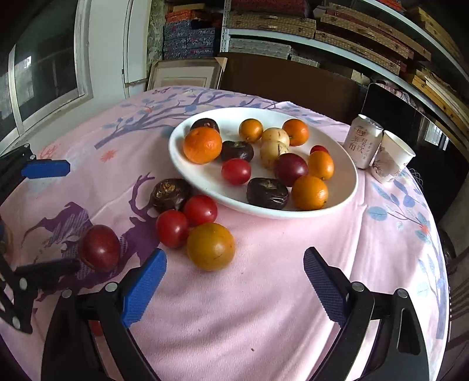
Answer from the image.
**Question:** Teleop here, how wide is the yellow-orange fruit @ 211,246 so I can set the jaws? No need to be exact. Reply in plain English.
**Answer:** The yellow-orange fruit @ 211,246: about 4cm.

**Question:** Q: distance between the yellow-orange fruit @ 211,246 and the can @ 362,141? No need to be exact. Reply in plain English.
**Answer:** Straight line: 29cm.

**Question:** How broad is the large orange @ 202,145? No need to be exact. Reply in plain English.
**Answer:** My estimate is 5cm.

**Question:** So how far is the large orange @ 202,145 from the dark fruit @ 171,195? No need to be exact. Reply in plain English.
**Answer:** About 7cm apart.

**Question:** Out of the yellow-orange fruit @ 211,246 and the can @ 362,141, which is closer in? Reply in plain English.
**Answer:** The nearer one is the yellow-orange fruit.

